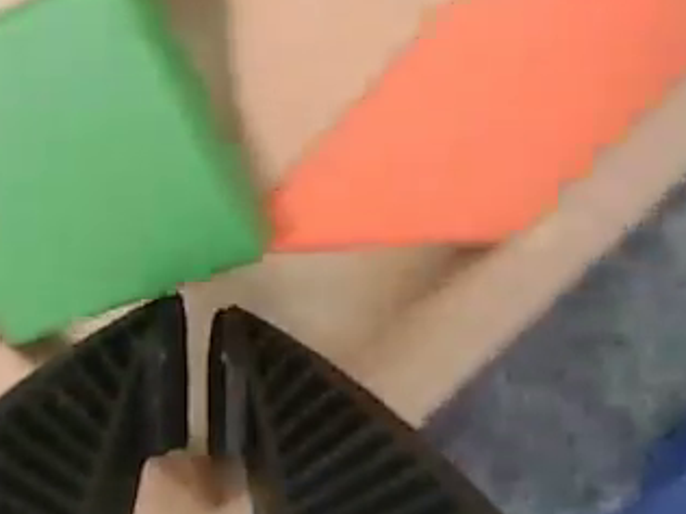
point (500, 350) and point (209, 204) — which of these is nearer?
point (209, 204)

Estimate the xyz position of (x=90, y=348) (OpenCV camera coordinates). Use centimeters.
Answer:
(-2.8, 1.0, 10.7)

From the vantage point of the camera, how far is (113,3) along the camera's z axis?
0.100 metres

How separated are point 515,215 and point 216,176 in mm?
37

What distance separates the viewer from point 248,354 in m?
0.110

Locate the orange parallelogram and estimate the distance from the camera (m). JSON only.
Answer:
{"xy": [528, 92], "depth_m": 0.116}

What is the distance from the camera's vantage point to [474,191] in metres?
0.120

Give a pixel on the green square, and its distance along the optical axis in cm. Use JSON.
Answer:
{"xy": [61, 146], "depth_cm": 10.6}

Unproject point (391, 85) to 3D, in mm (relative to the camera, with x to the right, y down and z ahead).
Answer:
(6, -20, 113)

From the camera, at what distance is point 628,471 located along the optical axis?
0.147 meters

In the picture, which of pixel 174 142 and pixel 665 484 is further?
pixel 665 484

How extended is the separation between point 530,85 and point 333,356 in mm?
43

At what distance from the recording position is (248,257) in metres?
0.112

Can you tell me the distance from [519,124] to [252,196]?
0.106 ft

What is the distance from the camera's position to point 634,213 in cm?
12.4

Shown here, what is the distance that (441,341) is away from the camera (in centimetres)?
12.5

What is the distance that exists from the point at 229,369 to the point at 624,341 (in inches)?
2.32

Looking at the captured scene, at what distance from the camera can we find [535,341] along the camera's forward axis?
13.8cm
